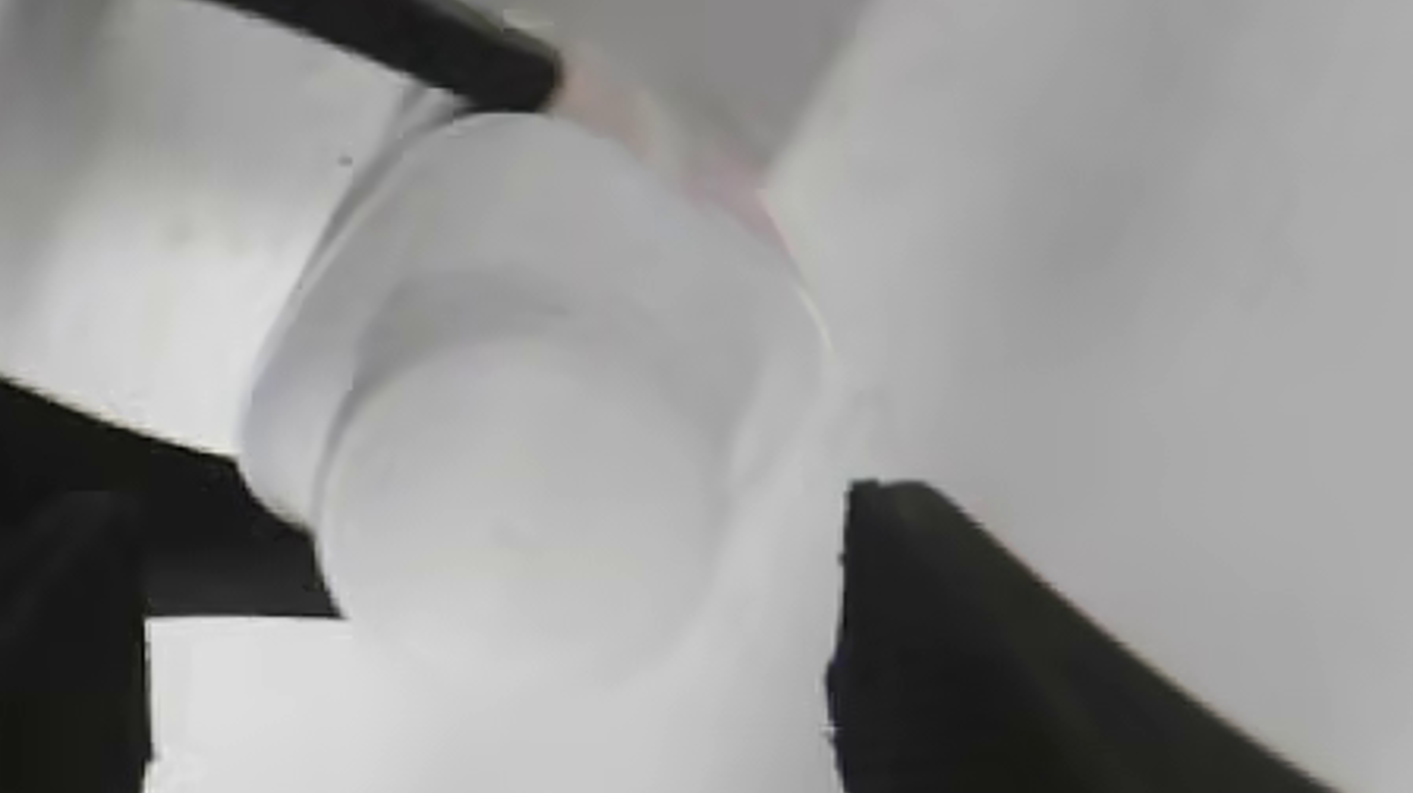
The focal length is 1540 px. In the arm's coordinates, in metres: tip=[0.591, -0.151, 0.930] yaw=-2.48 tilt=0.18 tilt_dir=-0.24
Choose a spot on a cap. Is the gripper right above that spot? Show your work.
Cap: at (523, 464)
Going straight down, the gripper lands at: (518, 485)
Error right in the picture ≈ 0.000 m
Error up in the picture ≈ 0.002 m
Picture right, in the arm's axes = (cos(yaw), sin(yaw)) = (cos(-2.48), sin(-2.48)) = (-0.789, -0.614)
Picture up, in the arm's axes = (-sin(yaw), cos(yaw)) = (0.614, -0.789)
Move = error right × picture right + error up × picture up = 0.000 × (-0.789, -0.614) + 0.002 × (0.614, -0.789) = (0.001, -0.002) m
New position = tip + move = (0.591, -0.151) + (0.001, -0.002) = (0.592, -0.153) m
Distance to move = √(0.001² + (-0.002)²) = 0.002 m
Lined up (within 0.02 m)? 0.002 < 0.02, so yes
